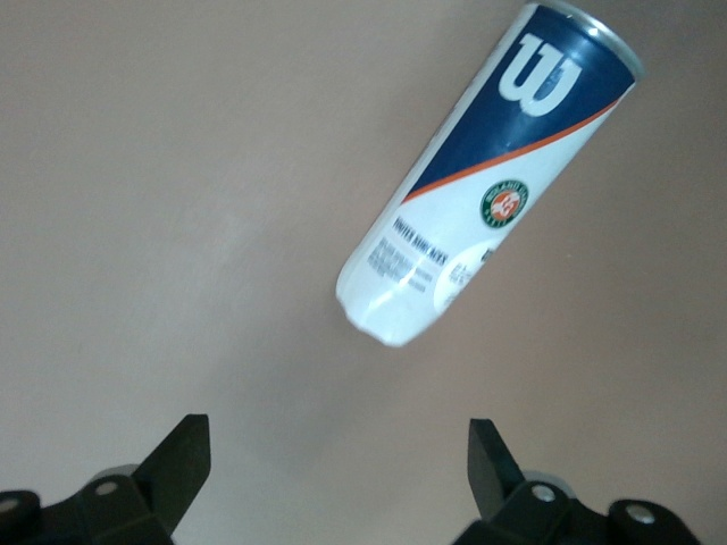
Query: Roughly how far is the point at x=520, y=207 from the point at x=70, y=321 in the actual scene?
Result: 0.378 m.
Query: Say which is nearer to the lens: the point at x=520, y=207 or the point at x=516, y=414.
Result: The point at x=520, y=207.
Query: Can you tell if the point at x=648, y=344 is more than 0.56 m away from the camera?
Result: No.
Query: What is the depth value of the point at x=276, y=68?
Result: 0.287 m.
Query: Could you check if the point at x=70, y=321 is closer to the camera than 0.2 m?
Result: No.
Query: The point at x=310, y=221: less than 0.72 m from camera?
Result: Yes.
